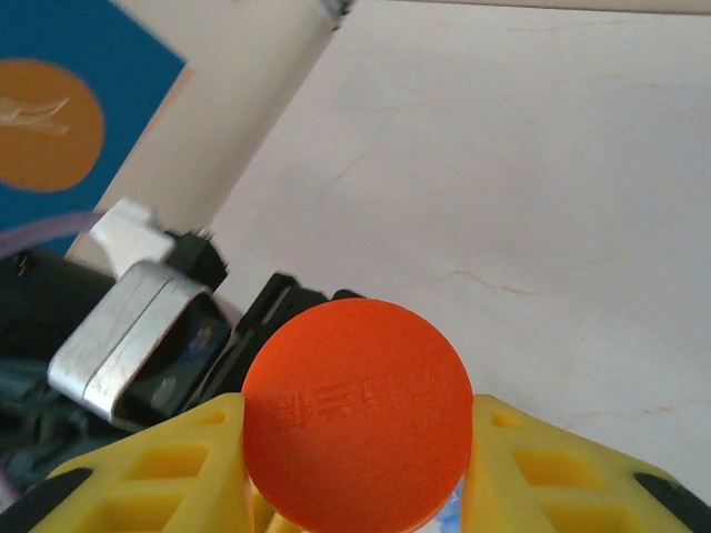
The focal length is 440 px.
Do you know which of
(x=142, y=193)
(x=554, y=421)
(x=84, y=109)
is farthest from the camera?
(x=142, y=193)

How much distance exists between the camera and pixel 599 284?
13.45 inches

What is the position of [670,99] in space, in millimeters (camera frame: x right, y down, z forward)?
(265, -140, 362)

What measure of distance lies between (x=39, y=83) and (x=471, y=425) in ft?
2.151

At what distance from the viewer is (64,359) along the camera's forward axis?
11.3 cm

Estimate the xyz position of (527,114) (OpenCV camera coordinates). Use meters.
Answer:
(0.173, -0.151, 0.433)

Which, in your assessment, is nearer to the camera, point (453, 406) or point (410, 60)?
point (453, 406)

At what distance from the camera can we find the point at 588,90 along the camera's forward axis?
0.406 metres

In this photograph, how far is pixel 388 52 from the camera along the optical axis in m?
0.585

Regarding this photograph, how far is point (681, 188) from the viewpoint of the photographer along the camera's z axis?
1.093 feet

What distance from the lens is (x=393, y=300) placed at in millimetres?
442

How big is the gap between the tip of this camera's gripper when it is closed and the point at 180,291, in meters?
0.064

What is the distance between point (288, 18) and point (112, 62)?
277 millimetres

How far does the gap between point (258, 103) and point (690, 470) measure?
70.1 centimetres

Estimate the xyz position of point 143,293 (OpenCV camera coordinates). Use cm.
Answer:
(-5.9, 0.8, 12.2)

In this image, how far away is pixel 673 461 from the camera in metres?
0.280

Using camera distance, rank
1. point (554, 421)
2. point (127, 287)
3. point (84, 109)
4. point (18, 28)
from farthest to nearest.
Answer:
1. point (84, 109)
2. point (18, 28)
3. point (554, 421)
4. point (127, 287)

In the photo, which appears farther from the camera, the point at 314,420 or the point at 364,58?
the point at 364,58

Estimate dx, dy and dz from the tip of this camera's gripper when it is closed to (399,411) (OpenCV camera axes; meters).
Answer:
(0.007, -0.007, -0.015)

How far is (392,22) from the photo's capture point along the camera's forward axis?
0.603m

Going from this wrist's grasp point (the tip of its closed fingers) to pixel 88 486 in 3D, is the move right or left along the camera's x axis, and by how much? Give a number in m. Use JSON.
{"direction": "left", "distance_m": 0.038}

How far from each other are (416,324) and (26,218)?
0.669 metres

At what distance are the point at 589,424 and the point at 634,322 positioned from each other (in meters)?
0.082

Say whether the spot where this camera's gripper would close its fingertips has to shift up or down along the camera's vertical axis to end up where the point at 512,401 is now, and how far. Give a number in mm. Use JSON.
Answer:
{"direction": "down", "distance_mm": 74}

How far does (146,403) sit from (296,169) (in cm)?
51.3

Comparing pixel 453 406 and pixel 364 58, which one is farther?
pixel 364 58

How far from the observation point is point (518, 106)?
443 mm
